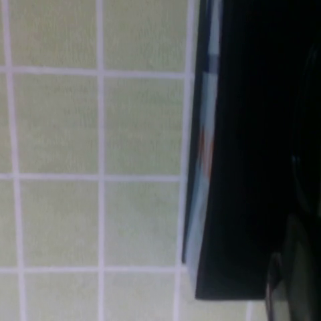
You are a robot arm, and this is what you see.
Q: How far is the point at [4, 201] from me, looking through this camera? Report lengths in inches. No need to be exact. Answer in JSON.
A: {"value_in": 8}
Q: What is the depth value of the point at [55, 37]? Report lengths in inches. No need to be exact. Answer in JSON.
A: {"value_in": 7}
Q: Which sits further from the lens, the point at [219, 210] or the point at [96, 273]? Answer in JSON.
A: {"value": "point at [96, 273]"}
Q: Out of the point at [244, 13] and the point at [81, 131], which one is the farther away? Answer in JSON.
A: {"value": "point at [81, 131]"}
Q: Camera distance of the point at [128, 64]? Report lengths in inches. No need to be exact. Answer in JSON.
A: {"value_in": 7}
